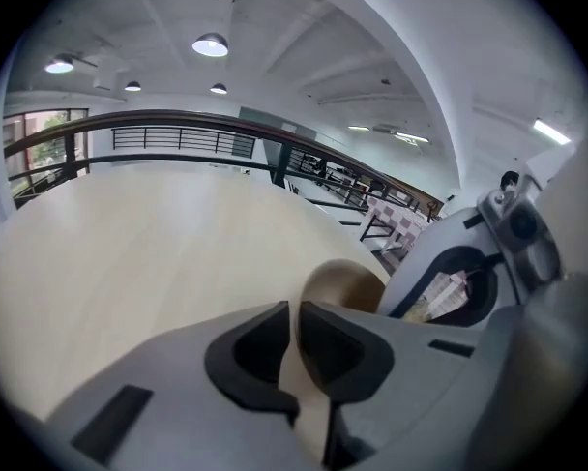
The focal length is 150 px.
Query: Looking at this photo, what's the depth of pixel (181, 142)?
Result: 3.67 m.
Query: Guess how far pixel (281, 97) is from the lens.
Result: 4.09 m.
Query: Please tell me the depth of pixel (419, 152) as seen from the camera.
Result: 3.84 m.
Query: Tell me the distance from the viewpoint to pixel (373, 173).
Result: 1.24 m.
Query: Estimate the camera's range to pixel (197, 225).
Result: 0.22 m.
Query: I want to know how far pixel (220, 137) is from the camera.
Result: 4.23 m.
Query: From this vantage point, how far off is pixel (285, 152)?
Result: 0.80 m.
